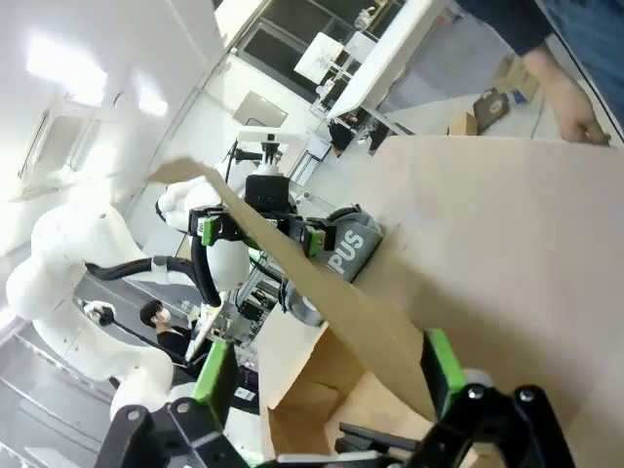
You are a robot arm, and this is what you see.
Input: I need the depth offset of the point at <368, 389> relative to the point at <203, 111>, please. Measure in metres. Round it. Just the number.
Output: -5.0
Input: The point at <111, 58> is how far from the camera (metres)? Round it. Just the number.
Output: 2.3
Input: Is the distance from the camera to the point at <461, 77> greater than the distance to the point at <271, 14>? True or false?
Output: false
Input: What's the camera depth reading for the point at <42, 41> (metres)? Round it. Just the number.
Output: 1.4
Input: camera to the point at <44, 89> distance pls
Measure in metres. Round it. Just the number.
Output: 1.7
